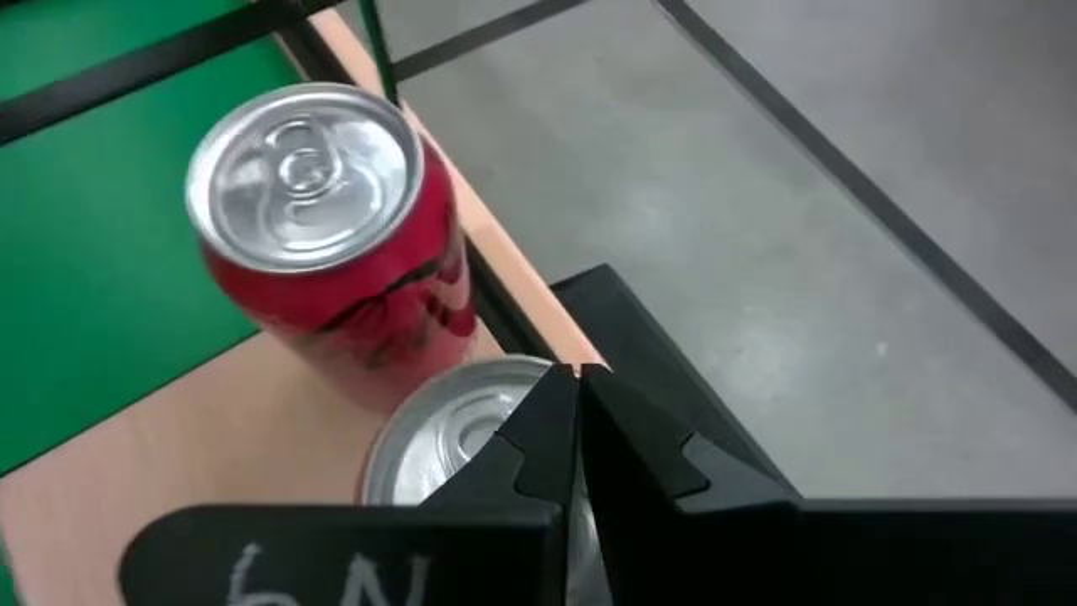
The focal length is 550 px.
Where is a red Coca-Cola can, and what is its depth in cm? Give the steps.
Location: (323, 204)
Endpoints: (254, 318), (436, 154)
Size in the image = √((436 - 254)² + (318 - 154)²) = 245 px
Actual size ≈ 5.9 cm
Depth = focal length · actual size / size in the image = 550 · 5.9 / 245 = 13.2 cm
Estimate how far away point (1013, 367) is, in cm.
117.7
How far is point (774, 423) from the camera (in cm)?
110.8
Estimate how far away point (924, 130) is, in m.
1.436
